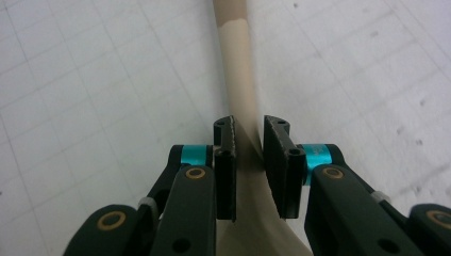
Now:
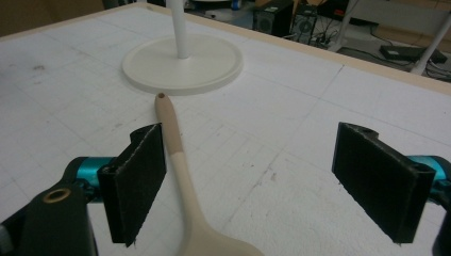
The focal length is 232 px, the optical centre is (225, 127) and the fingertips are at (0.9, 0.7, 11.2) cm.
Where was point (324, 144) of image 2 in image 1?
out of view
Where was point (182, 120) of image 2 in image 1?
out of view
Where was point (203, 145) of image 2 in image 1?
[331, 52]
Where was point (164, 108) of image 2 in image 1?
out of view
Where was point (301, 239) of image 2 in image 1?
out of view
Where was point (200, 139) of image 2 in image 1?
[329, 35]
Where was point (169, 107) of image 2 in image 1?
out of view
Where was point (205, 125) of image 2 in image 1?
[354, 0]
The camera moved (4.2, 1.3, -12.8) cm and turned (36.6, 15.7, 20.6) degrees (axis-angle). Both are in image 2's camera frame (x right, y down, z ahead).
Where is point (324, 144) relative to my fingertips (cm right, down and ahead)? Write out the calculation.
Same point in image 1: out of view, so can't triangulate
Depth by eye ≈ 27.0 cm
Right of the camera ≈ 11.7 cm
Down from the camera ≈ 2.0 cm
From the fingertips = (right, down, depth) − fingertips = (11.7, 2.0, 27.0) − (0.9, 0.7, 11.2) = (10.8, 1.3, 15.8) cm
If I closed now, would that point be between the fingertips? no
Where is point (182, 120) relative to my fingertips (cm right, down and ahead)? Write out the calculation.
Same point in image 1: out of view, so can't triangulate
Depth by eye ≈ 29.9 cm
Right of the camera = (x − centre x) × depth ÷ focal length = (182 − 225) × 29.9 ÷ 232 = -5.5 cm
Down from the camera = (y − centre y) × depth ÷ focal length = (120 − 127) × 29.9 ÷ 232 = -0.9 cm
From the fingertips = (right, down, depth) − fingertips = (-5.5, -0.9, 29.9) − (0.9, 0.7, 11.2) = (-6.4, -1.6, 18.7) cm
If I closed now, would that point be between the fingertips? no
